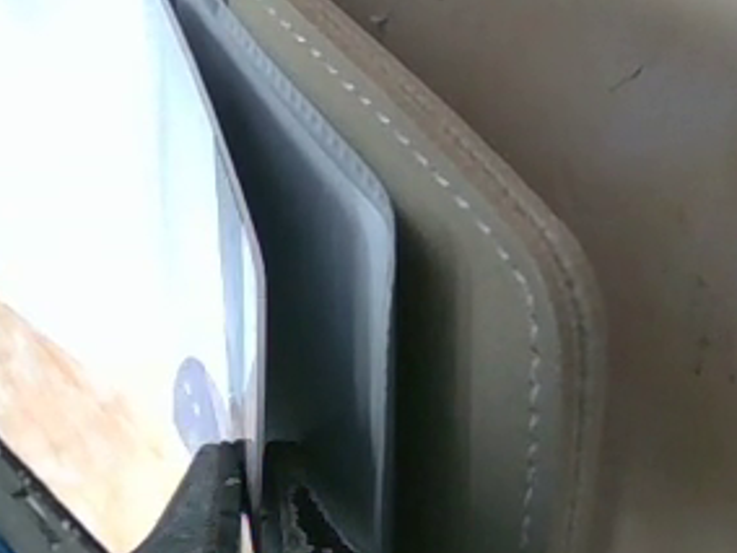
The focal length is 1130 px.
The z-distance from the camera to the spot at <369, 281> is 10.8 centimetres.
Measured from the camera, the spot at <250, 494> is 12.3 centimetres away.
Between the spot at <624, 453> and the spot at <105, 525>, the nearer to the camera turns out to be the spot at <624, 453>.
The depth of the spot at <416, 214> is 10.7 centimetres.
